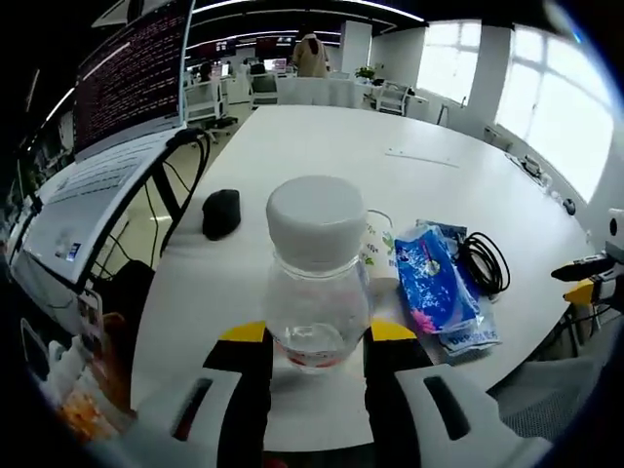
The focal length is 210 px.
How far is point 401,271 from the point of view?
0.227 m

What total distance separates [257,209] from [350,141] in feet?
1.252

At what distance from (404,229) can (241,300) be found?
259 millimetres

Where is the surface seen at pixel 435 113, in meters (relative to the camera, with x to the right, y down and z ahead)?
(2.041, -2.076, 2.732)

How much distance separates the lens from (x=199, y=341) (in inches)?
6.75

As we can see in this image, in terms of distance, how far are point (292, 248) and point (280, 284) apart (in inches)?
0.95

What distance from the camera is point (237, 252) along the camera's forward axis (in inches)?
10.23

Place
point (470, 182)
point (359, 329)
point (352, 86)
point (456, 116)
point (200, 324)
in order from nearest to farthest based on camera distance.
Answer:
point (359, 329) → point (200, 324) → point (470, 182) → point (352, 86) → point (456, 116)

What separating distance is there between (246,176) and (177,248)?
0.664 ft

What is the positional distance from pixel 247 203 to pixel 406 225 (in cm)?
26.8

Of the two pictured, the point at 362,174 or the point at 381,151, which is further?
the point at 381,151

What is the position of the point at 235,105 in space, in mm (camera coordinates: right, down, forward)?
(-1757, -2680, 3506)

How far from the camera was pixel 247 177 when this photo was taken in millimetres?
389

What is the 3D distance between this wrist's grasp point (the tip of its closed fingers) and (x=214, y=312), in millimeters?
143

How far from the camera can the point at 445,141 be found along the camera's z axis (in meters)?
0.740

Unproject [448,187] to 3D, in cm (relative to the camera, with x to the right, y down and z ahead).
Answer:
(32.0, -11.1, 42.9)

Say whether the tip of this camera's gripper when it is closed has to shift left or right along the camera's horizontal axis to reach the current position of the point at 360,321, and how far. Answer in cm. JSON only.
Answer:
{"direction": "right", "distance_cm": 2.2}

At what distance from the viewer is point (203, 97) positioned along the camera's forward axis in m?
2.006

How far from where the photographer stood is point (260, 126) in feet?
2.096

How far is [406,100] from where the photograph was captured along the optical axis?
2683 mm

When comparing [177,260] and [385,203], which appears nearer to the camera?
[177,260]

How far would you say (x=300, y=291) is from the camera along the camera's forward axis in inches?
3.02

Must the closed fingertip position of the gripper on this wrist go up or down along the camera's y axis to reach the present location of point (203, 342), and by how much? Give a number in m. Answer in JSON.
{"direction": "down", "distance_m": 0.067}

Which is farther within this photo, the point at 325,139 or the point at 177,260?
the point at 325,139

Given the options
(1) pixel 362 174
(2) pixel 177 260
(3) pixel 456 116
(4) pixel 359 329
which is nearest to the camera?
(4) pixel 359 329

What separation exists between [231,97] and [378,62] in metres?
4.048

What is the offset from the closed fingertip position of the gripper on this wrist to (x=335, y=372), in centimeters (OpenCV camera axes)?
(1.9, 8.5, 4.1)
